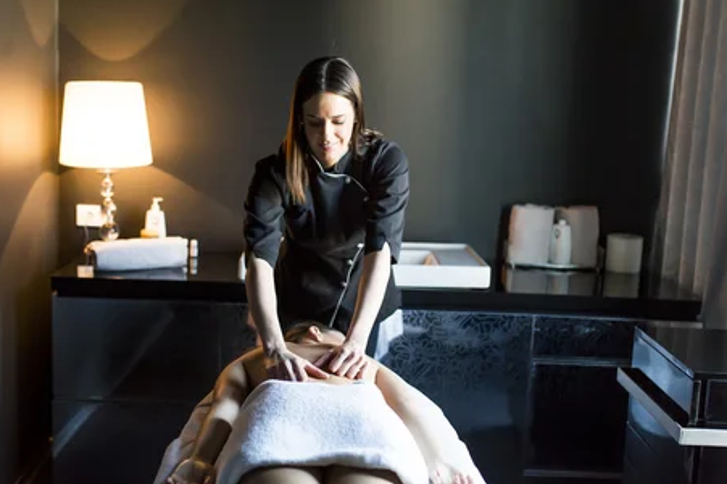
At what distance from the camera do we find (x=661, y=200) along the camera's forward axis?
3.19 meters

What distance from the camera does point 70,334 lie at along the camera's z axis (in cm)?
268

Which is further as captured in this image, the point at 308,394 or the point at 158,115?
the point at 158,115

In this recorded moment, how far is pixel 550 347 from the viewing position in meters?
2.73

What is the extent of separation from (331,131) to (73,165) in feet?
3.88

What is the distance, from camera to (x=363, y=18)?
3103 mm

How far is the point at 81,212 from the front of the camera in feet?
10.3

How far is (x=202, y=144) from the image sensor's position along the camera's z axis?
3153mm

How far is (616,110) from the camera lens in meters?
3.17

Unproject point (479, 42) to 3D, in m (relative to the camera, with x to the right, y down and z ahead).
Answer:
(0.40, -0.68, 3.12)

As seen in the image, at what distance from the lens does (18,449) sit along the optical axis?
283 cm

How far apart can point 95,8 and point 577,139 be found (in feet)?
5.65

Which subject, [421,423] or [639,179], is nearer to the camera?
[421,423]

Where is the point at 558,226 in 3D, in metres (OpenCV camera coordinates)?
(0.66, -0.05, 3.10)

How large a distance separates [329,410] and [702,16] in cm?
199

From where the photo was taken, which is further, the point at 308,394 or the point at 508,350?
the point at 508,350

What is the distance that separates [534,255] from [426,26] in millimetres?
865

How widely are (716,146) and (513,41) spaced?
0.77 m

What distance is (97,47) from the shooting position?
308 cm

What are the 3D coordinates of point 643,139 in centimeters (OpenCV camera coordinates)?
(97, -36, 318)

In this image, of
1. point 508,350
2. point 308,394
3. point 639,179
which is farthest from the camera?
point 639,179

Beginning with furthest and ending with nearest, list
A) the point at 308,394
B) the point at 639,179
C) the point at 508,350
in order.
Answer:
the point at 639,179
the point at 508,350
the point at 308,394

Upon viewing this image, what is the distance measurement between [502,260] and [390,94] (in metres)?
0.70
